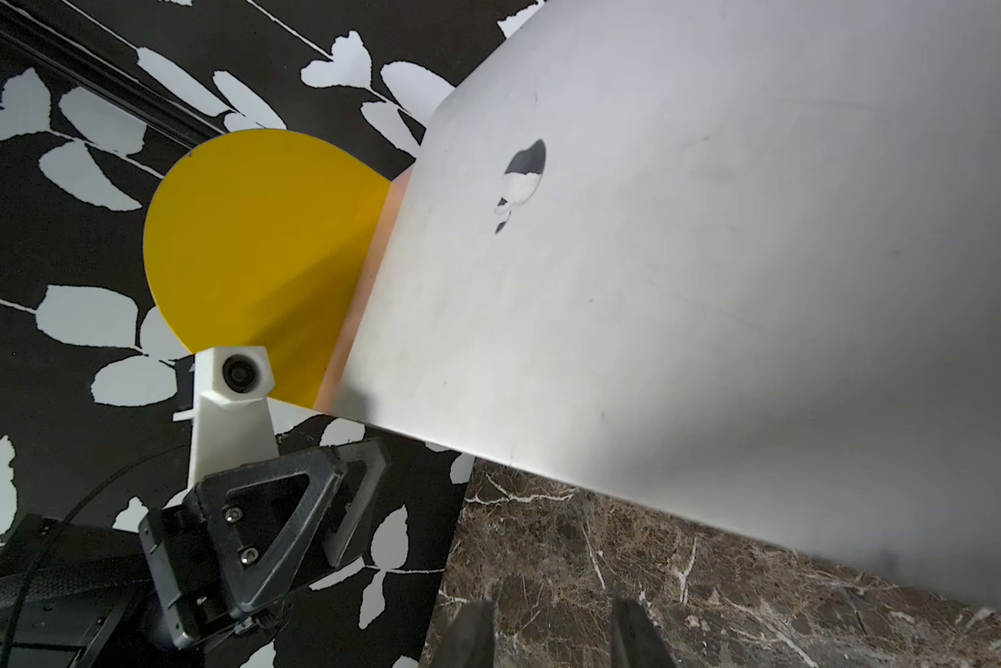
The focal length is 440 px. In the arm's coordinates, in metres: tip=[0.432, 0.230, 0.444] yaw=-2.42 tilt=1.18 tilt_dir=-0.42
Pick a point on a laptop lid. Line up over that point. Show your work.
Laptop lid: at (737, 270)
Where the gripper would land: (925, 643)
Error right in the picture ≈ 0.052 m (measured parallel to the ground, though from here the point appears left of the landing spot)
Error up in the picture ≈ 0.066 m
Picture right, in the arm's axes = (cos(yaw), sin(yaw)) = (cos(-2.42), sin(-2.42)) = (-0.751, -0.661)
Picture up, in the arm's axes = (-sin(yaw), cos(yaw)) = (0.661, -0.751)
Move = error right × picture right + error up × picture up = 0.052 × (-0.751, -0.661) + 0.066 × (0.661, -0.751) = (0.005, -0.084) m
Target = tip + move = (0.432, 0.230) + (0.005, -0.084) = (0.437, 0.146) m
Distance to move = √(0.005² + (-0.084)²) = 0.084 m
Lined up already (within 0.02 m)? 0.084 ≥ 0.02, so no
